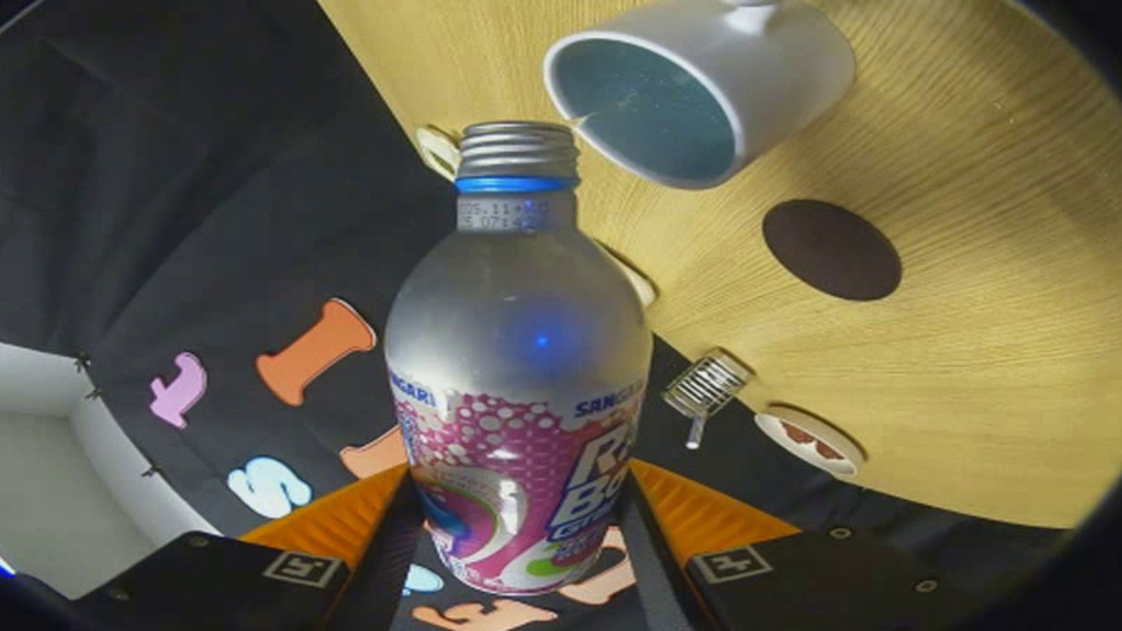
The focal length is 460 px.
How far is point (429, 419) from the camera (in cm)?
9.6
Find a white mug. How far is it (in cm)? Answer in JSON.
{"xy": [737, 57], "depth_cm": 7.8}
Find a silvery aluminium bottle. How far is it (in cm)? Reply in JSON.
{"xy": [521, 344], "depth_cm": 8.6}
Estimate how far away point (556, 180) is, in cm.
9.4
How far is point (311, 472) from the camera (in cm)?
66.0
